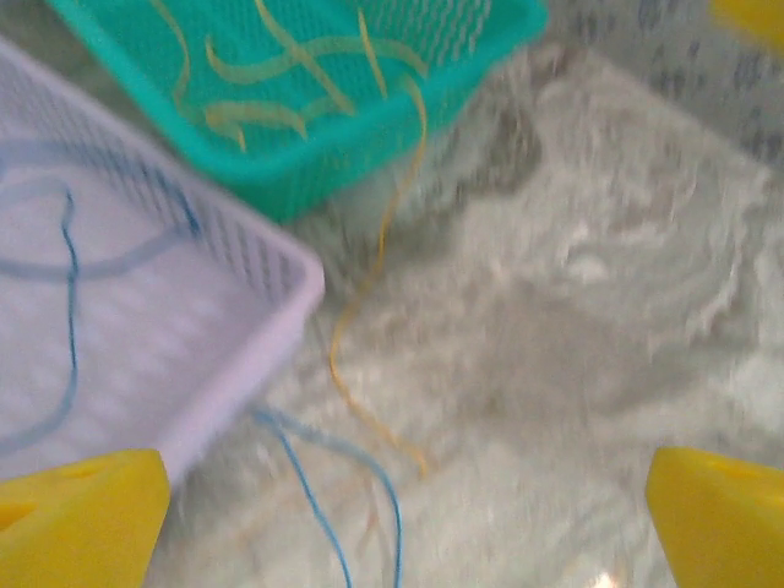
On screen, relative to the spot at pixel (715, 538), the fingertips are higher.
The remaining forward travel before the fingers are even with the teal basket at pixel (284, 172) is 0.17 metres.
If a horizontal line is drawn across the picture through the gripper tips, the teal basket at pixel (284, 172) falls above it.
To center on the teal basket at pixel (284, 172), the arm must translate left.
